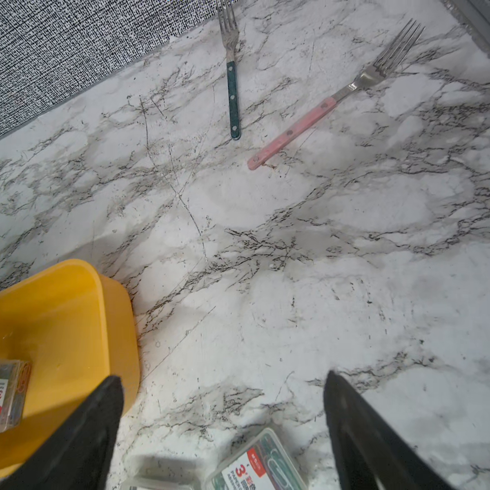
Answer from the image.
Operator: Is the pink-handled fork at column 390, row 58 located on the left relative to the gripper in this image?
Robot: No
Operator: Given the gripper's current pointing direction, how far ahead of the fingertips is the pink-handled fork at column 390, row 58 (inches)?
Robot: 12.1
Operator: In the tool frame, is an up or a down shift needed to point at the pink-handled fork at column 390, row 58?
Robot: up
